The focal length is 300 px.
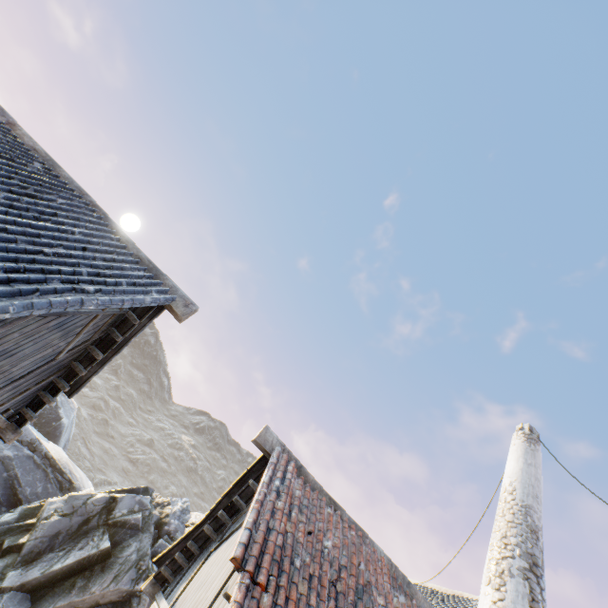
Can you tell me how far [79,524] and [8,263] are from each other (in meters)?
10.3

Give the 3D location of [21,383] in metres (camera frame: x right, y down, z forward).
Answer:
(-4.46, 1.25, 4.79)

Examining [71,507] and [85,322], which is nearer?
[85,322]

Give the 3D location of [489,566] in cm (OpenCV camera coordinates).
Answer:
(431, 609, 705)

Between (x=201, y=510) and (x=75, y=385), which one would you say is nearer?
(x=75, y=385)

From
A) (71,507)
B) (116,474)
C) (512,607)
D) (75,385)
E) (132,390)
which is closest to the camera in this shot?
(75,385)

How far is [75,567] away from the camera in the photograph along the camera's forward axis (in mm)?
8547

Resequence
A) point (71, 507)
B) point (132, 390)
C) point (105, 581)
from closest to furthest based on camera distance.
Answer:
1. point (105, 581)
2. point (71, 507)
3. point (132, 390)

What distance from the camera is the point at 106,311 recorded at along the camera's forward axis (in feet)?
16.4

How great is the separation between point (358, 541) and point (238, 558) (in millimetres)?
3103

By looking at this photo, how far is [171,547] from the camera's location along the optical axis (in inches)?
232

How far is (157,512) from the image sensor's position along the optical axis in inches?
434

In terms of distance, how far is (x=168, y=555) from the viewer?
5891mm

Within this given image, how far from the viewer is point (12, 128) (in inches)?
227

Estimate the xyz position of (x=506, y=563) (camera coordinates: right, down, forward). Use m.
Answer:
(4.59, 5.88, 6.88)

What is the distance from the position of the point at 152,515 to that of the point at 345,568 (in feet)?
30.1

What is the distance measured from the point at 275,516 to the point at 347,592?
5.19ft

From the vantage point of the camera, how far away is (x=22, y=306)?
2.97m

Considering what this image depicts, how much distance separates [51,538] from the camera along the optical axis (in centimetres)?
897

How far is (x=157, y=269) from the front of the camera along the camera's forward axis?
5.70 metres

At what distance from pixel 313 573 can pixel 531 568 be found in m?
5.94

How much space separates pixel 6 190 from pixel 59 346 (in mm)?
2332
